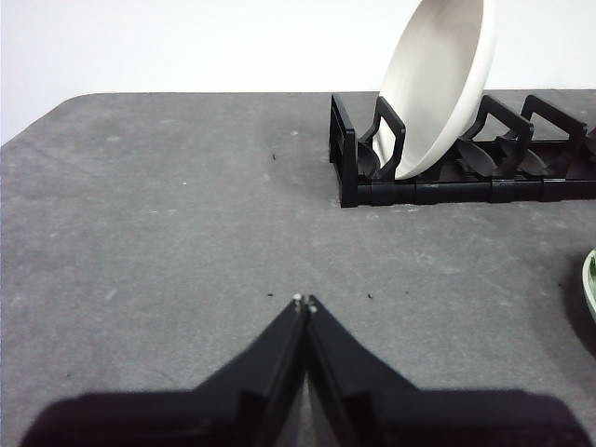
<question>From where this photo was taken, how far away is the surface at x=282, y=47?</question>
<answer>71.2 cm.</answer>
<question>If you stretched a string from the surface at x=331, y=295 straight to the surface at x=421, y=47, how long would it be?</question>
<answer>30.3 cm.</answer>
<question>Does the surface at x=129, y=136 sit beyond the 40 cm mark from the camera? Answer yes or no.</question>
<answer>Yes.</answer>
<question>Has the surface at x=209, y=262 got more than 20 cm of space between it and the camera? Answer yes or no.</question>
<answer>Yes.</answer>
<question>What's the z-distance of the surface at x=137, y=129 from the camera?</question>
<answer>58.4 cm.</answer>
